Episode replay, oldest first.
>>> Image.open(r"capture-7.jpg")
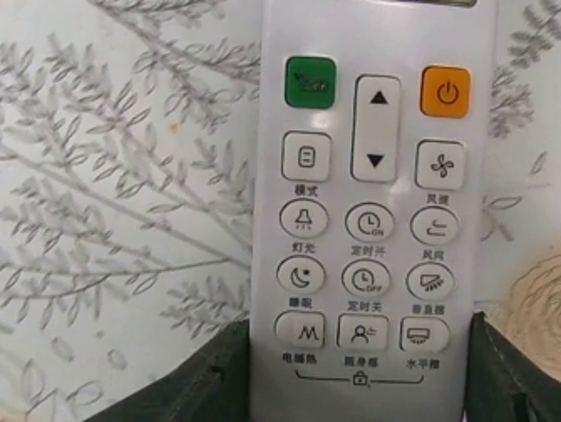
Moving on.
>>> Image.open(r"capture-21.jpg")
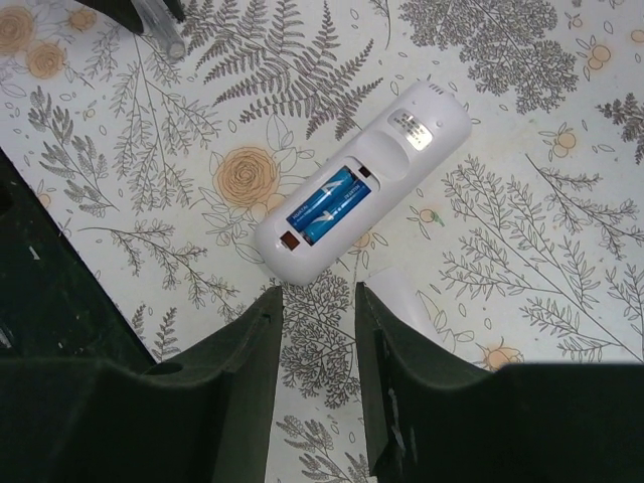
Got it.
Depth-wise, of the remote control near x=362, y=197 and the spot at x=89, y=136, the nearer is the remote control near x=362, y=197.
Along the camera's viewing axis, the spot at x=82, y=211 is 255 millimeters out.
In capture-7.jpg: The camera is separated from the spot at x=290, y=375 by 134 millimeters.
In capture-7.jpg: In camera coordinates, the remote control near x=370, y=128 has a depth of 127 millimeters.
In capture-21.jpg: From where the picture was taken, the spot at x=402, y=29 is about 252 millimeters away.
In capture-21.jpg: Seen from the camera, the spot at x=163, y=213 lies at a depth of 249 millimeters.
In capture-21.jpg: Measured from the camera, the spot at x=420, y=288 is 225 millimeters away.
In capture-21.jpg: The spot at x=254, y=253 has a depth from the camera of 239 millimeters.
